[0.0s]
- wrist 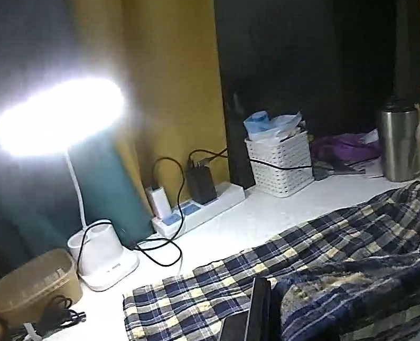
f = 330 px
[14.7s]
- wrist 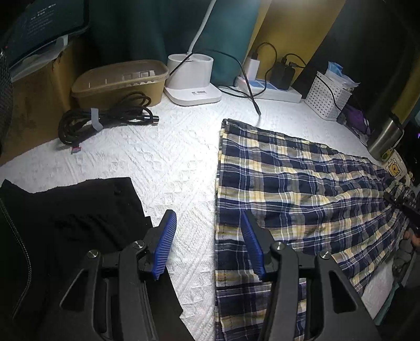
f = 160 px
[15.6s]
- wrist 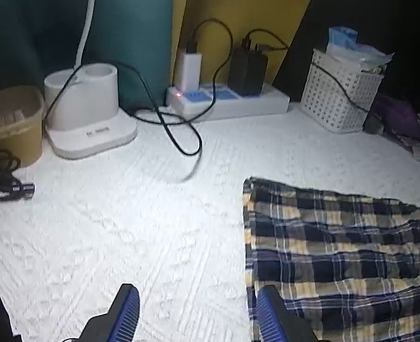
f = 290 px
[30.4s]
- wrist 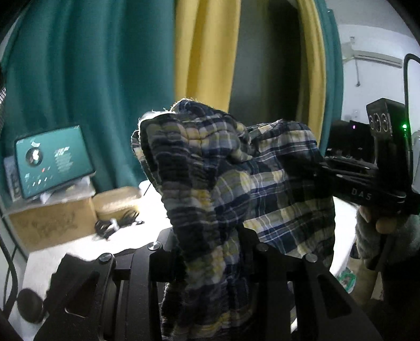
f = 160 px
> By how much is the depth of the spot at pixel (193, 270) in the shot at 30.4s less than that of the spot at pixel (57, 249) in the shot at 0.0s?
46.6 cm
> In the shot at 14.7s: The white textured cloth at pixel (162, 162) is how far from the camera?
approx. 18.0 cm
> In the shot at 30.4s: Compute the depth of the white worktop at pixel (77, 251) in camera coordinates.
approx. 26.3 cm
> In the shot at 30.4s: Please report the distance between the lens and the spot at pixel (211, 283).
approx. 6.7 cm
